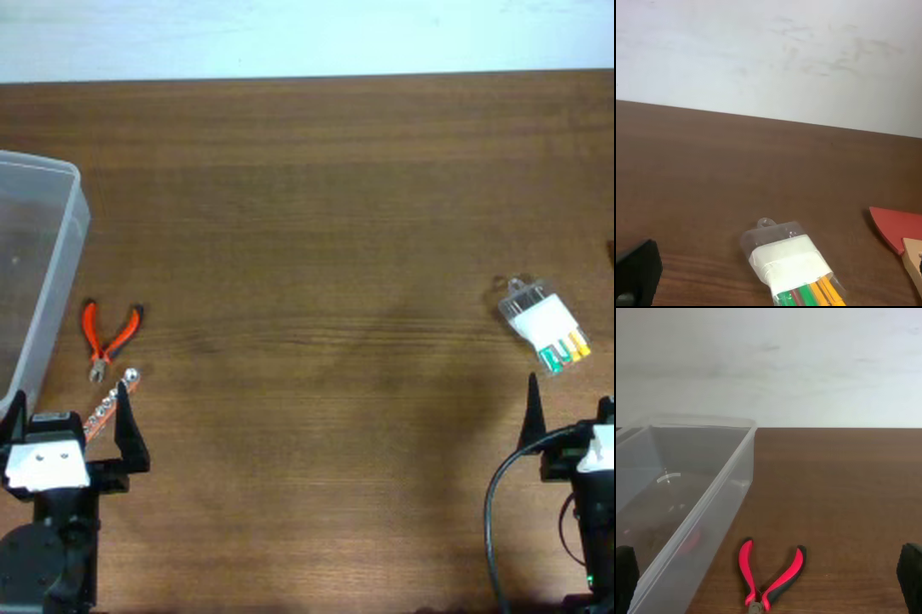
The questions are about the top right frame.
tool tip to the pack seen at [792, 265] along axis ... 0.118 metres
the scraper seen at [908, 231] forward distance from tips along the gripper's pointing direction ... 0.203 metres
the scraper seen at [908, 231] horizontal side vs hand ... right
